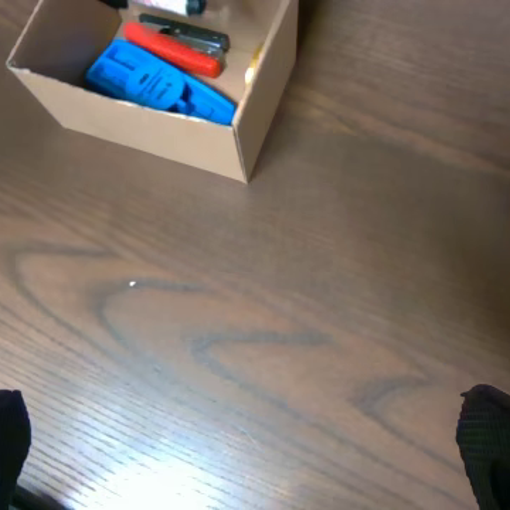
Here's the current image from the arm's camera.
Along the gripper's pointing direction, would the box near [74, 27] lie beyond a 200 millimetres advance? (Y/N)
Y.
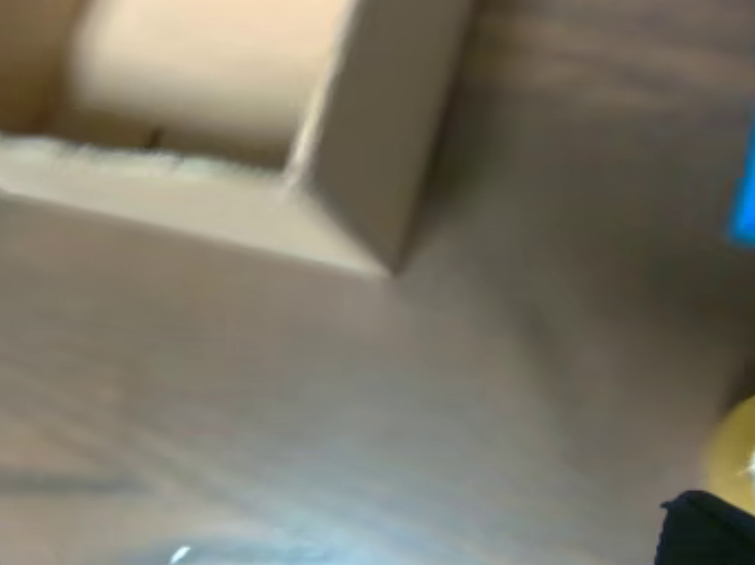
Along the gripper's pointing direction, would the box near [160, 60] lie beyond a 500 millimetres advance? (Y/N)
N.
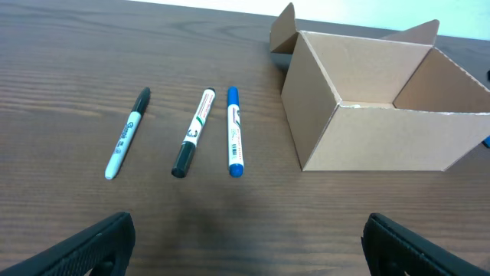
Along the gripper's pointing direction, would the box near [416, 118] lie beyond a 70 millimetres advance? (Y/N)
Y.
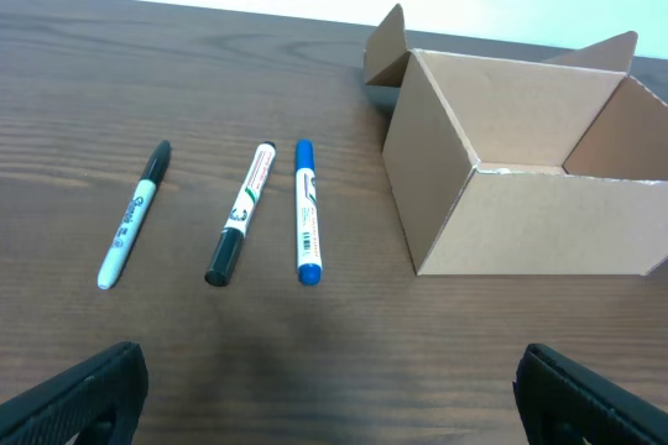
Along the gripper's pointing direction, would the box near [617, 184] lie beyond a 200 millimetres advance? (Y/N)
N.
